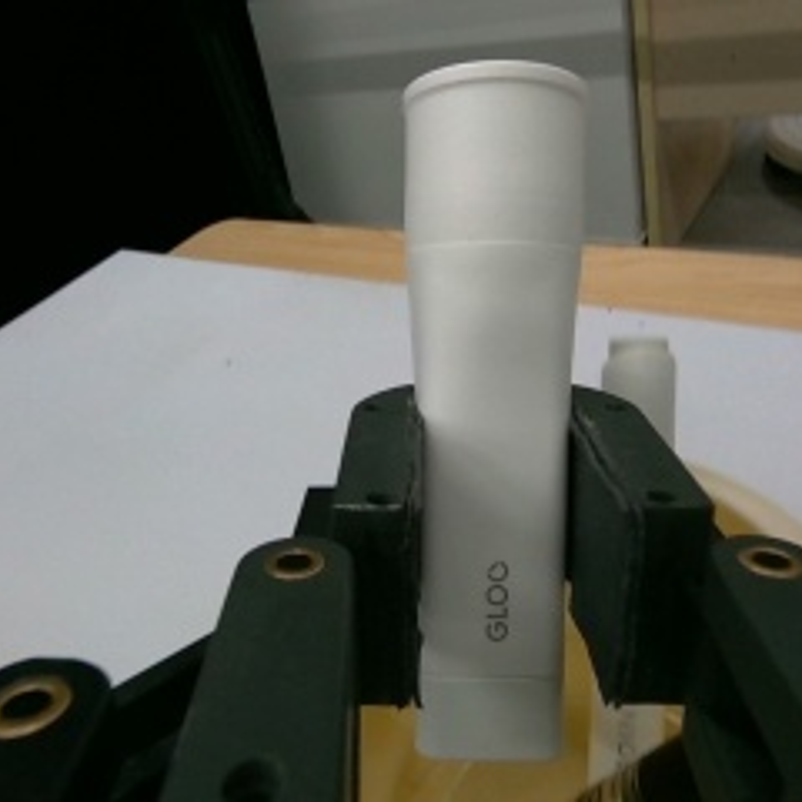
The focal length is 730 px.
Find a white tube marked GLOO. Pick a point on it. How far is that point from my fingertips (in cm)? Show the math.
Where the fingertips would meet: pixel (483, 443), depth ≈ 11.2 cm
White tube marked GLOO: pixel (492, 385), depth ≈ 8.8 cm
Ahead = object depth - fingertip depth = 8.8 - 11.2 = -2.4 cm
Right of the fingertips ≈ -0.1 cm
Down from the fingertips ≈ -0.8 cm
Straight-line distance = sqrt(ahead^2 + right^2 + down^2) = sqrt((-2.4)^2 + (-0.1)^2 + (-0.8)^2) = 2.5 cm
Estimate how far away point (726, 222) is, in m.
1.604
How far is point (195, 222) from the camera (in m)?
1.288
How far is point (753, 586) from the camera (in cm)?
6.5
